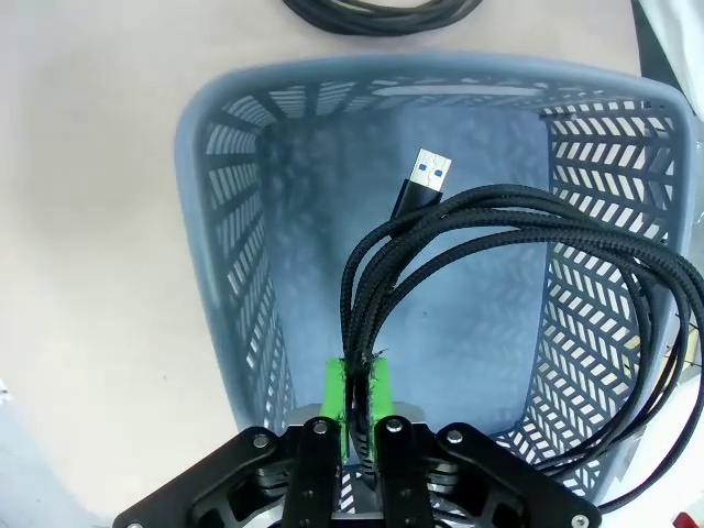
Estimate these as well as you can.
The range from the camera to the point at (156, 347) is 26.2 centimeters.
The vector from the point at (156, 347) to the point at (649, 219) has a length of 32.6 centimeters.
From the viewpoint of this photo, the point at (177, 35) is 19.7 centimeters away.
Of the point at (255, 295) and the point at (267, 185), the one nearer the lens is the point at (255, 295).
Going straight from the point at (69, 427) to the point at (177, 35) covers 33.0 centimeters.
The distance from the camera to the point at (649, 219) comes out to 17.1 centimeters.
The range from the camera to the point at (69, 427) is 27.5 centimeters.
